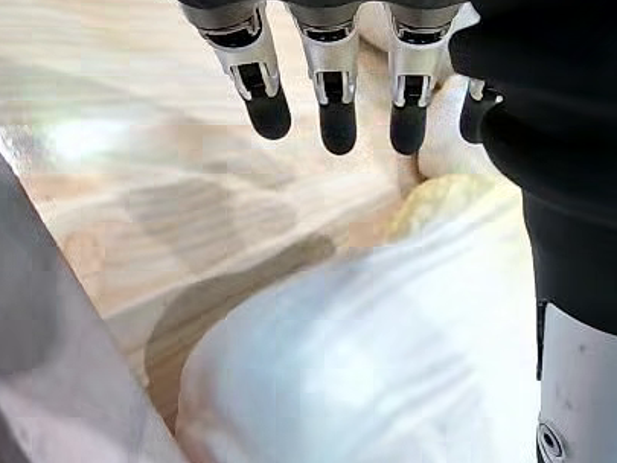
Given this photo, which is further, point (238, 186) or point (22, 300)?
point (238, 186)

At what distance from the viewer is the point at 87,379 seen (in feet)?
0.395

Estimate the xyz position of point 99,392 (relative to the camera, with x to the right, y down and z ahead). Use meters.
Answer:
(-0.050, 0.039, 0.121)

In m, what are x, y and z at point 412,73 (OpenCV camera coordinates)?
(0.037, -0.055, 0.162)

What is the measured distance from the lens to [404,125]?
18.6cm

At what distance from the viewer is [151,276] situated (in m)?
0.207

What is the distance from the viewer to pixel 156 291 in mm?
205

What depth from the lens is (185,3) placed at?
0.111 meters

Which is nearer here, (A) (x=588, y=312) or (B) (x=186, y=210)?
(A) (x=588, y=312)

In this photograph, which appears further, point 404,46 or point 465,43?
point 404,46

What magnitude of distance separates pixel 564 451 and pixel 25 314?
4.74 inches

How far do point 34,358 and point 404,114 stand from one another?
14.1 cm

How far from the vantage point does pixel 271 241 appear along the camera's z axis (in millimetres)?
246

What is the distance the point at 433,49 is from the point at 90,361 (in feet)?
0.438

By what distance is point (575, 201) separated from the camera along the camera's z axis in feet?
0.184

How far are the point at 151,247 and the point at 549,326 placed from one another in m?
0.175

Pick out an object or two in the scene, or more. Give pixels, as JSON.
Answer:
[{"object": "wooden tray", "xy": [40, 34]}]

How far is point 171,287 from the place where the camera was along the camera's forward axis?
21.0cm
